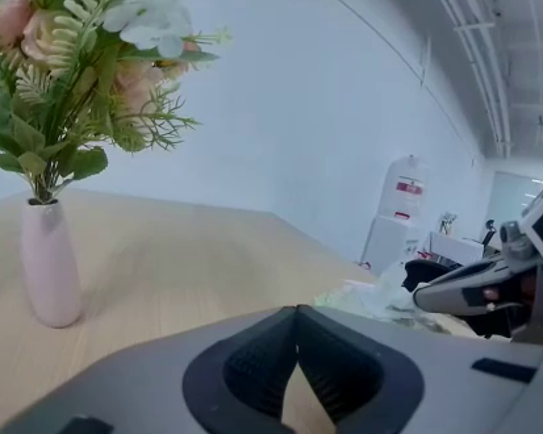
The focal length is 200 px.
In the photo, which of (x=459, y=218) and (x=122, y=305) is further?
(x=459, y=218)

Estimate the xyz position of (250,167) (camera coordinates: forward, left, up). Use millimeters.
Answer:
(880, 97, 222)

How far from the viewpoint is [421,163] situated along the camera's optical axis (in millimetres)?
1108

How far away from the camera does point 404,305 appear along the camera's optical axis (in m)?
0.186

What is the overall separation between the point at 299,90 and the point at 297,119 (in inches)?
5.79

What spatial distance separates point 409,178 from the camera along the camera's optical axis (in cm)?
114.5

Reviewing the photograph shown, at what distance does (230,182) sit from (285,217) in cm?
34.1

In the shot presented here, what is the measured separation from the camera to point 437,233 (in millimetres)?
1902

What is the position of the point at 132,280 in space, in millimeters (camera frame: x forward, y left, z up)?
(252, 201, -91)

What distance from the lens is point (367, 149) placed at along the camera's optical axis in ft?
3.765

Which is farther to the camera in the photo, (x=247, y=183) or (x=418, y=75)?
(x=418, y=75)

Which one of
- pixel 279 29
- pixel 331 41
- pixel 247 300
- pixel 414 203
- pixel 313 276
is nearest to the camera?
pixel 247 300

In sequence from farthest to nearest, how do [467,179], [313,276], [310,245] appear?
[467,179]
[310,245]
[313,276]

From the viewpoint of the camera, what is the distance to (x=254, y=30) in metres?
0.694

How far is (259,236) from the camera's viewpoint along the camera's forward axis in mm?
588

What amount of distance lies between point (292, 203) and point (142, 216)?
0.695 meters

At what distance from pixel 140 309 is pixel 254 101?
33.84 inches

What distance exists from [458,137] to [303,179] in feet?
8.182

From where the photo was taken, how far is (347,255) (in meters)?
1.328

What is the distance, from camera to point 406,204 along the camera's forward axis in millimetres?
1179

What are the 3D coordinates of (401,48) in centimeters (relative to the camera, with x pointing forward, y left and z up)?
(105.3, -98.0, 134.1)

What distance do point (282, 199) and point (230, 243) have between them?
0.554 meters

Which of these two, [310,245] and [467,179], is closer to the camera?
[310,245]
